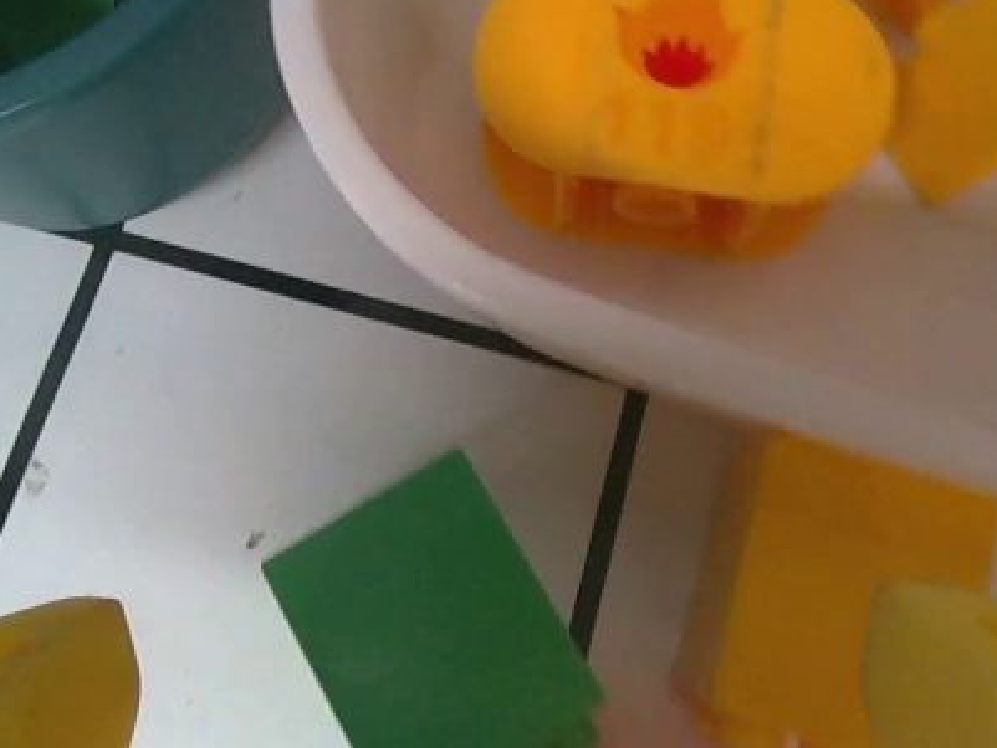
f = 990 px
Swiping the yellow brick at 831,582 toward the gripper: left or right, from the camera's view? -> Left
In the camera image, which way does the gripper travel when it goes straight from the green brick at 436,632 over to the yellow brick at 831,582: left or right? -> Right
